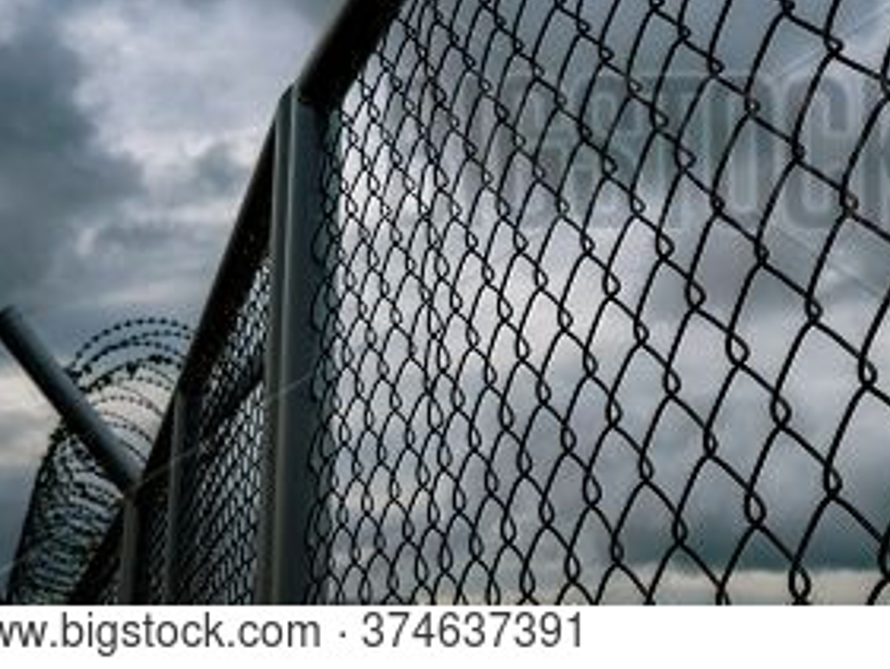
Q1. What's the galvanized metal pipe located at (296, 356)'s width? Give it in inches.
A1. Approximately 2.1 in

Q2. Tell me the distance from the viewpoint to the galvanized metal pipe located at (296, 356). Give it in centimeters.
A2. Approximately 220.7 cm

